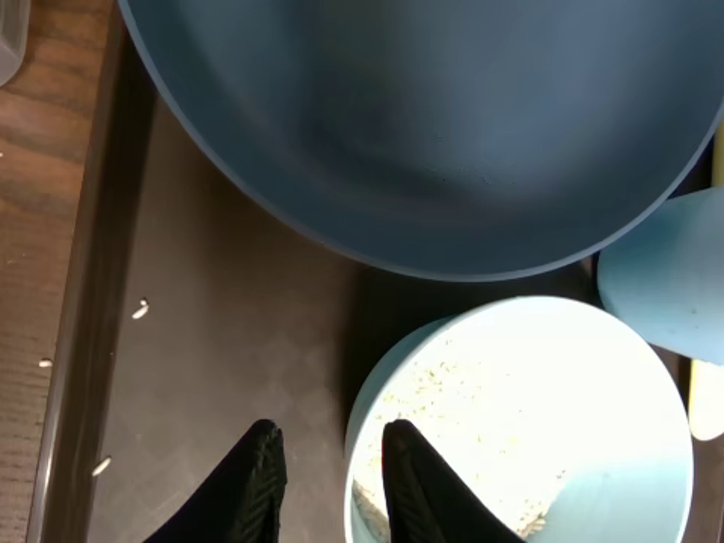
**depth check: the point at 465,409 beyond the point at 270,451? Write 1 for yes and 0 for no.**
1

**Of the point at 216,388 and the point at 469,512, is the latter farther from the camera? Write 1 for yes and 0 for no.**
0

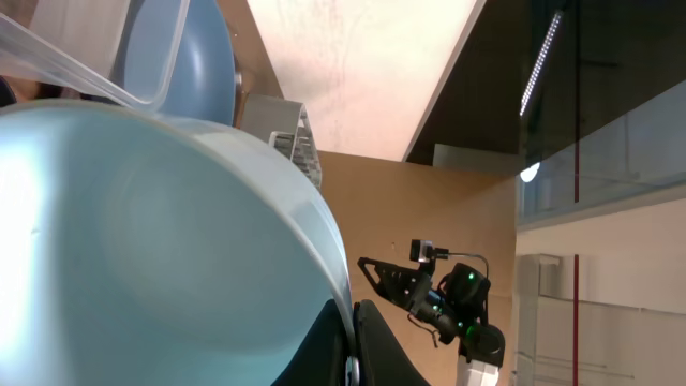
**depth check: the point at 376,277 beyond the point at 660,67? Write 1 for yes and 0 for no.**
0

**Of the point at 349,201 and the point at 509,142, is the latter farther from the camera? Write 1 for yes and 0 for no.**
1

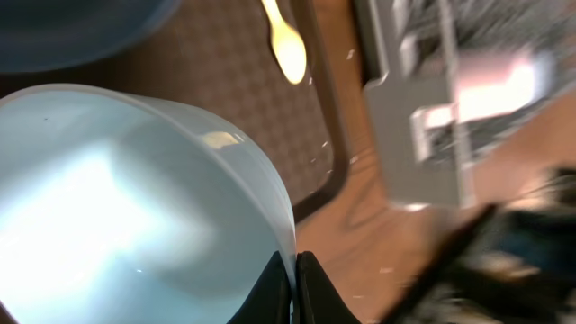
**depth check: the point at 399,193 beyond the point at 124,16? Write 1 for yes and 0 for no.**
1

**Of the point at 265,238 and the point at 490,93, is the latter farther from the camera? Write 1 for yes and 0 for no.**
1

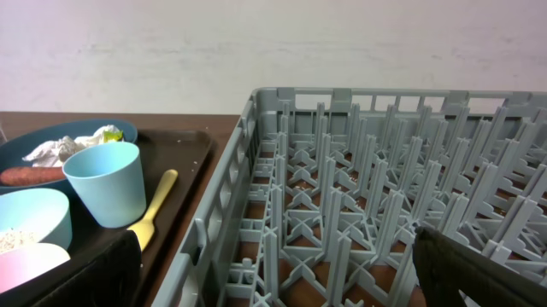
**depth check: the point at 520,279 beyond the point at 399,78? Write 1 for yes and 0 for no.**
0

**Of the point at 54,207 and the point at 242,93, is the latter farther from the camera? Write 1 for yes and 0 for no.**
1

